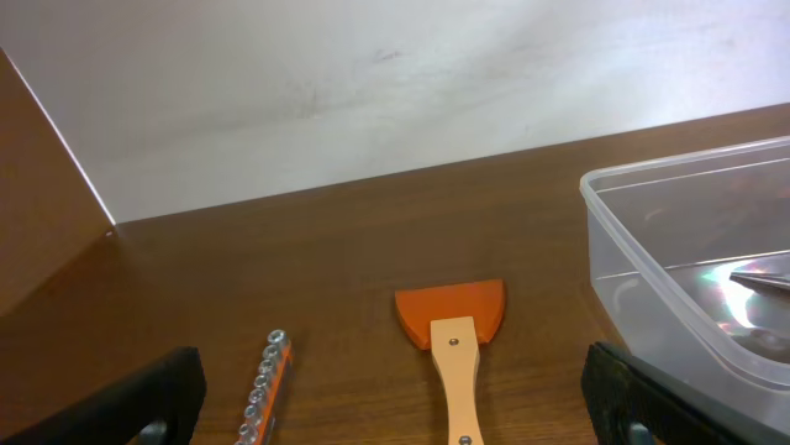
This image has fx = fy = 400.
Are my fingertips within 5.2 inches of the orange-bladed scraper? No.
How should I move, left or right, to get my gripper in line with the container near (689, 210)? right
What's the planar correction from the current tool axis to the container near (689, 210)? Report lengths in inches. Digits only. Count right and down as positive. 8.8, 2.1
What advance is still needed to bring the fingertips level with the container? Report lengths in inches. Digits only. 8.1
